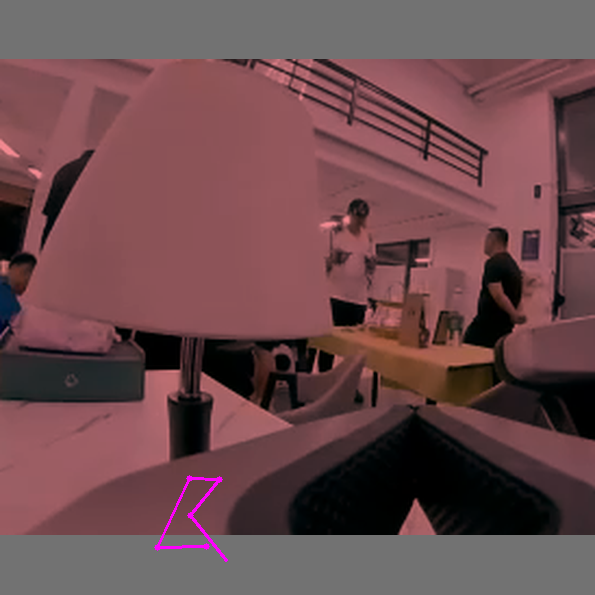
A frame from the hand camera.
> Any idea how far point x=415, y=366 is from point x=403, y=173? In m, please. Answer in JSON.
{"result_m": 3.14}
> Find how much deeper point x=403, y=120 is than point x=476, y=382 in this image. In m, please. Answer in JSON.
{"result_m": 2.60}
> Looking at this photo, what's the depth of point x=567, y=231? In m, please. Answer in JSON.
{"result_m": 3.38}
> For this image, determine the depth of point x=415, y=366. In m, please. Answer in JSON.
{"result_m": 1.29}
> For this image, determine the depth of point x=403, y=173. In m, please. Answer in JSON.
{"result_m": 3.72}
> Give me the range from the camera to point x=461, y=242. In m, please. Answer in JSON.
{"result_m": 4.79}
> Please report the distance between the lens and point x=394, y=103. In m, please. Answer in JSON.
{"result_m": 3.79}
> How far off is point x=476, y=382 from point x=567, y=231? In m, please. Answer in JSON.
{"result_m": 3.81}
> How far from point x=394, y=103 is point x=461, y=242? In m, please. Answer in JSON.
{"result_m": 2.48}
